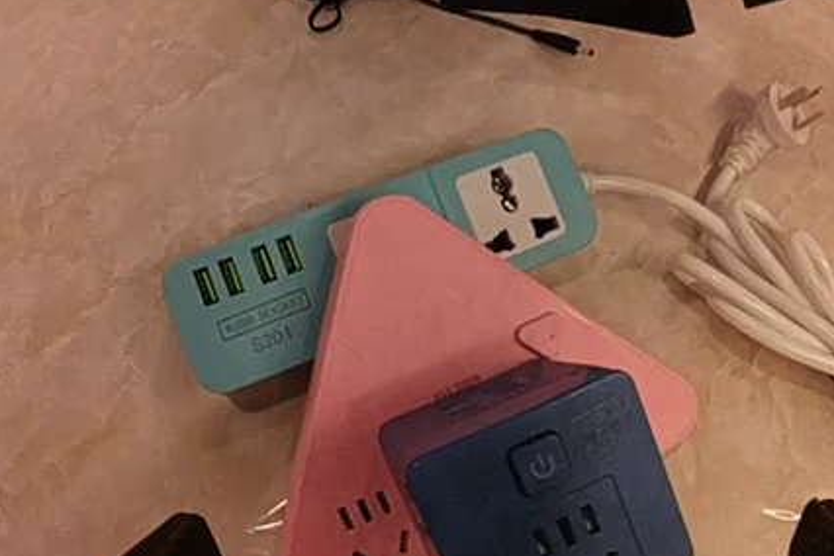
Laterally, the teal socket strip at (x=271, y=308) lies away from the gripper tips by 3.0 in to the left.
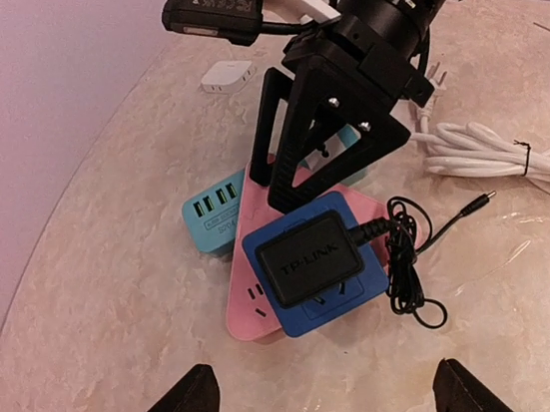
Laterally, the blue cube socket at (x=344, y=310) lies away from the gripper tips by 0.4 in to the right.
